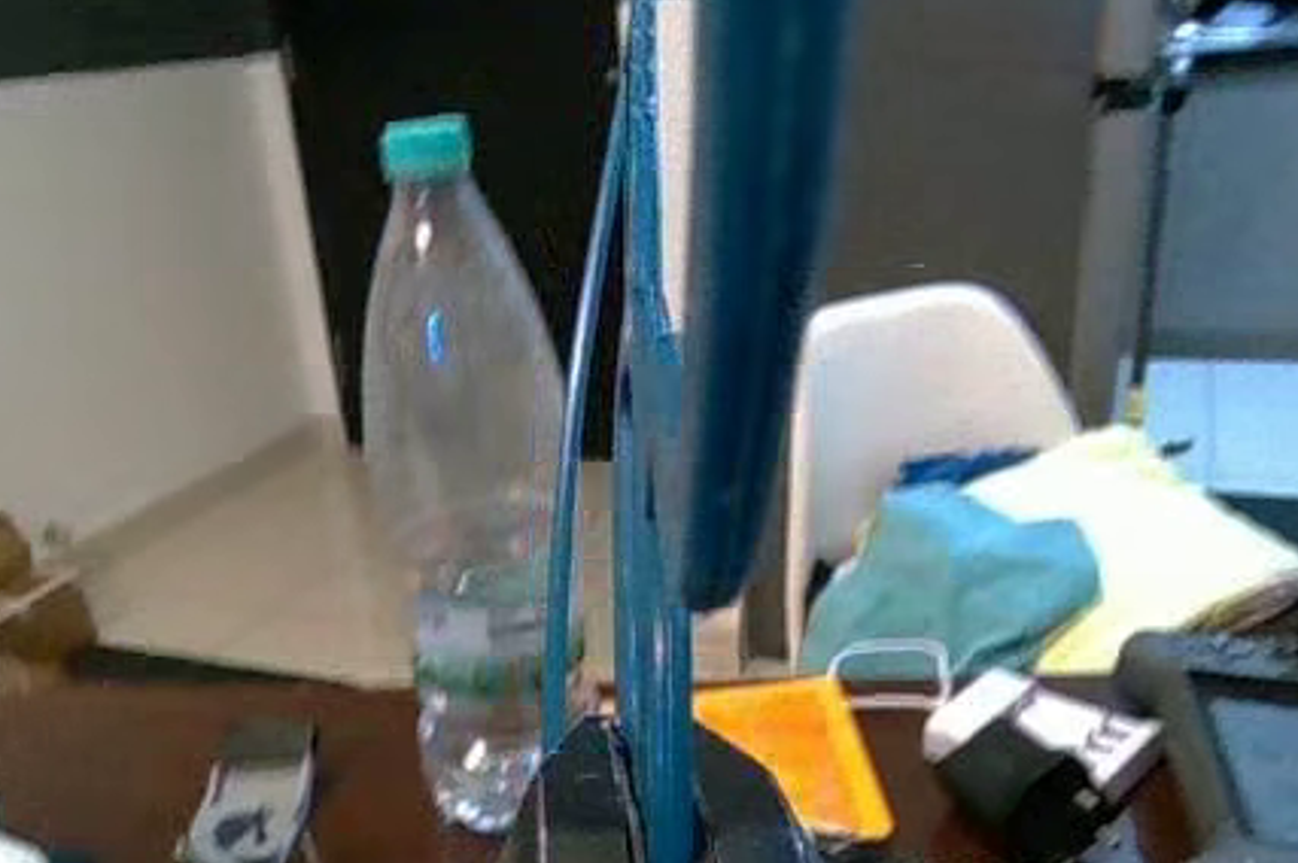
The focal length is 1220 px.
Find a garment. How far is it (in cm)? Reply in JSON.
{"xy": [956, 575], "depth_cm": 93.7}
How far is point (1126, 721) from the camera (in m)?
0.49
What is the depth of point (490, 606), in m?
0.47
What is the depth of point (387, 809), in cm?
55.0
